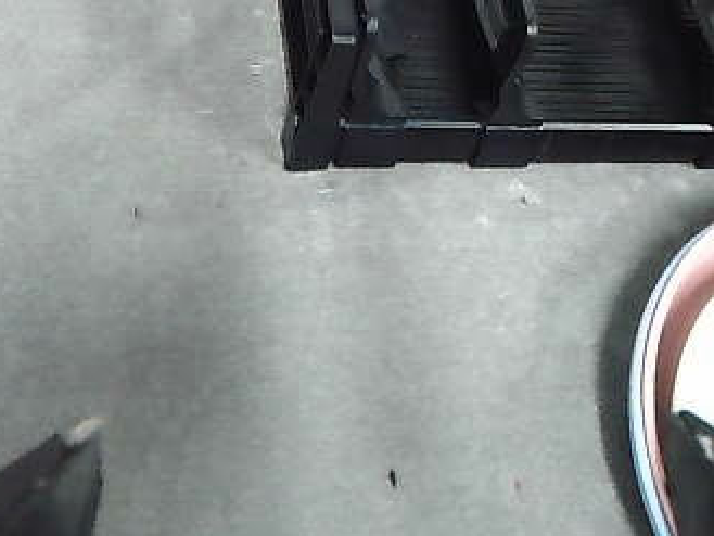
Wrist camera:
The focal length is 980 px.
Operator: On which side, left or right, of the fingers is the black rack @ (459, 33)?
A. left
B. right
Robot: B.
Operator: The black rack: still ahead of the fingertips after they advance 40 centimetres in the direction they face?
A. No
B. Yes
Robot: A.
